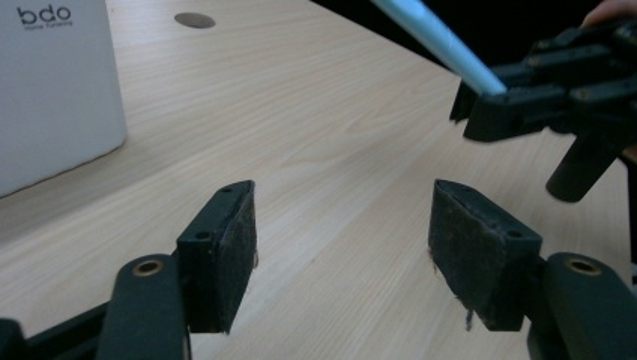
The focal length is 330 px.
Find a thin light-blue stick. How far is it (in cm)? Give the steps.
Location: (430, 33)
Edges: (433, 52), (451, 31)
Size in the image = √((451 - 433)² + (52 - 31)²) = 28 px
Actual size ≈ 1.0 cm
Distance from the camera = focal length · actual size / size in the image = 330 · 1.0 / 28 = 11.8 cm
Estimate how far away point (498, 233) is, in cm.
7.0
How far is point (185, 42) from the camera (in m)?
0.37
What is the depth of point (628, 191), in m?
0.37
